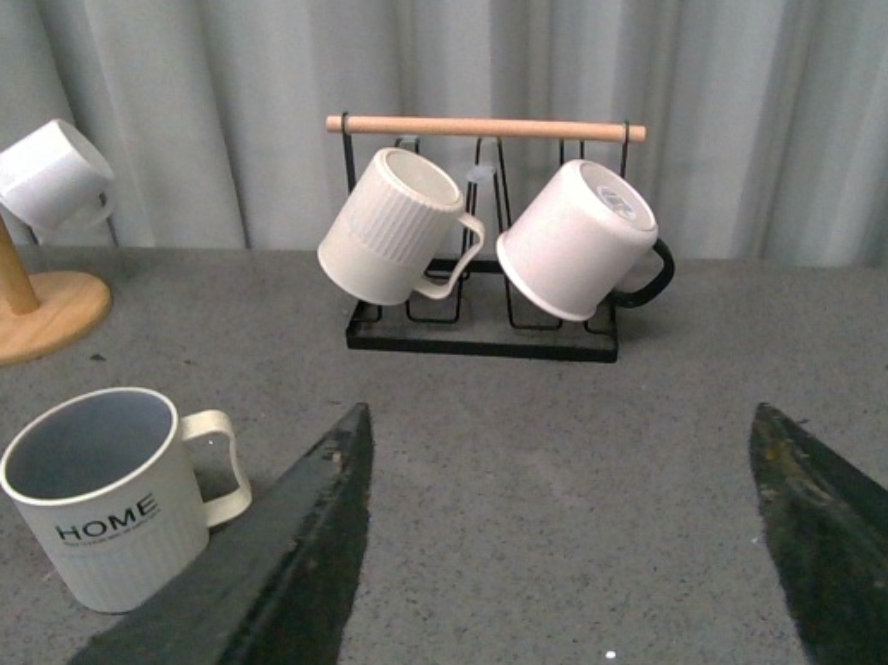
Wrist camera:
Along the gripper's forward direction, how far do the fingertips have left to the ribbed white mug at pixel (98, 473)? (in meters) About 0.195 m, forward only.
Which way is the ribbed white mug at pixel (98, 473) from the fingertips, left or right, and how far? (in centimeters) That's 23.1 cm left.
